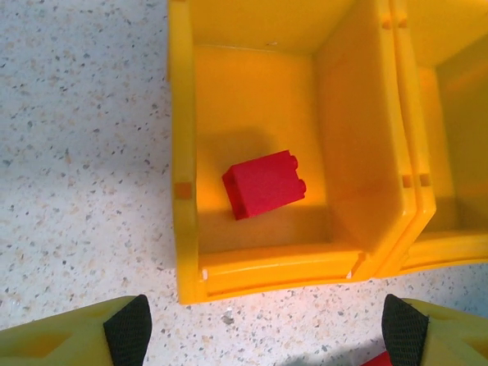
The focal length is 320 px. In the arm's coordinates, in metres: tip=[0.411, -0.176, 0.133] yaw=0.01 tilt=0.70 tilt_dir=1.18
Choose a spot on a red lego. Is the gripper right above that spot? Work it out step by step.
Red lego: at (265, 184)
Going straight down, the gripper lands at: (220, 285)
Error right in the image ≈ 0.026 m
Error up in the image ≈ 0.057 m
Image right, in the arm's axes = (cos(yaw), sin(yaw)) = (cos(0.01), sin(0.01)) = (1.000, 0.010)
Image up, in the arm's axes = (-sin(yaw), cos(yaw)) = (-0.010, 1.000)
Move = error right × image right + error up × image up = 0.026 × (1.000, 0.010) + 0.057 × (-0.010, 1.000) = (0.025, 0.057) m
Goal = tip + move = (0.411, -0.176) + (0.025, 0.057) = (0.436, -0.119) m
Distance to move = √(0.025² + 0.057²) = 0.062 m
Lined up (within 0.02 m)? 0.062 ≥ 0.02, so no
